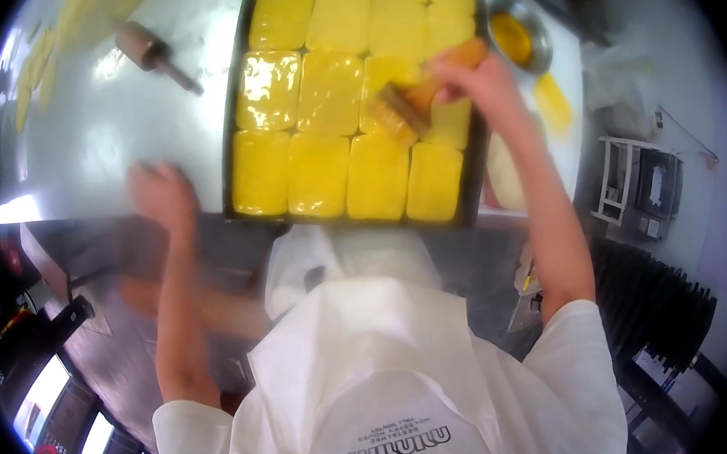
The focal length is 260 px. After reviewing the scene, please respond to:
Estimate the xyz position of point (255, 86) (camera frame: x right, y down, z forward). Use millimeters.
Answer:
(-165, -216, 338)

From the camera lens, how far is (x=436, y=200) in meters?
0.437

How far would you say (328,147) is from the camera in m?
0.389

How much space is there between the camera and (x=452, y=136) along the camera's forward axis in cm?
40.4

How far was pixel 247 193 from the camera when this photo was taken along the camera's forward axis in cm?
38.6

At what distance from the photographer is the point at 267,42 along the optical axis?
311 millimetres

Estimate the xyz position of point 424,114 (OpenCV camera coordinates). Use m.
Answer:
(0.088, -0.161, 0.348)

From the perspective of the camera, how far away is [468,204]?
420 mm

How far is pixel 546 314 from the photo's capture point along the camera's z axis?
279 millimetres

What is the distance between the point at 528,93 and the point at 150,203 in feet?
2.676

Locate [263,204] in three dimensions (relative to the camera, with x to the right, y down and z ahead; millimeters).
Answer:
(-159, -35, 398)

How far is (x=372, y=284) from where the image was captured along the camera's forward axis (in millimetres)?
311

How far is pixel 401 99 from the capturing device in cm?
35.4
